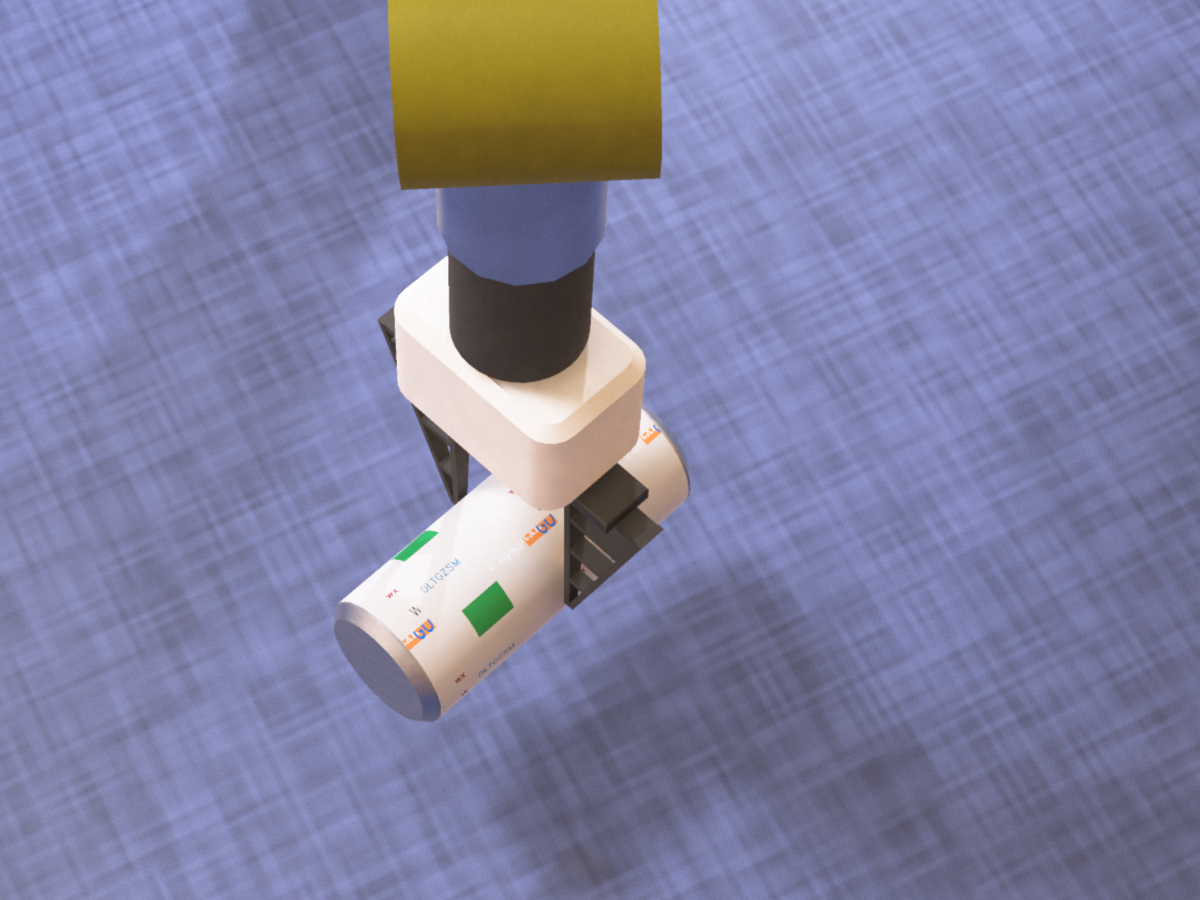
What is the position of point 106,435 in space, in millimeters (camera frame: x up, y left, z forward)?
(6, 200, 1142)

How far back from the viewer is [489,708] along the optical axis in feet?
3.569

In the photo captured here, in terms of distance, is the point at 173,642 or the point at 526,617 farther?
the point at 173,642

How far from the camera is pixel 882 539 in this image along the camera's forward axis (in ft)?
3.675

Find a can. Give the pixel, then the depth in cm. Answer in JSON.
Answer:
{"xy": [479, 586], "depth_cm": 96.8}

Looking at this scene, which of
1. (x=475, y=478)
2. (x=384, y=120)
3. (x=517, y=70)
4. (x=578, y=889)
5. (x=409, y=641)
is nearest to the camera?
(x=517, y=70)

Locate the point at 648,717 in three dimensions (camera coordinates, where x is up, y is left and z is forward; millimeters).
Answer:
(-103, -19, 1086)

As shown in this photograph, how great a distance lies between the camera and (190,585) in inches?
43.76

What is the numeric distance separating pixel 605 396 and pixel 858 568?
27.2cm

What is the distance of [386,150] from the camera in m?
1.204

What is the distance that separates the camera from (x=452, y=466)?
3.236ft

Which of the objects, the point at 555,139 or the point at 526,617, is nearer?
the point at 555,139

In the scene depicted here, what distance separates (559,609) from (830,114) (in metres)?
0.317

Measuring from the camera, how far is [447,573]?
3.174 feet

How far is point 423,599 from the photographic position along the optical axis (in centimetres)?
96.2

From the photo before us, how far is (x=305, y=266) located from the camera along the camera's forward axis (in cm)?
117.8

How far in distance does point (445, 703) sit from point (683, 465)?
12.3cm

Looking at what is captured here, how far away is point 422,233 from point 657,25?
18.00 inches
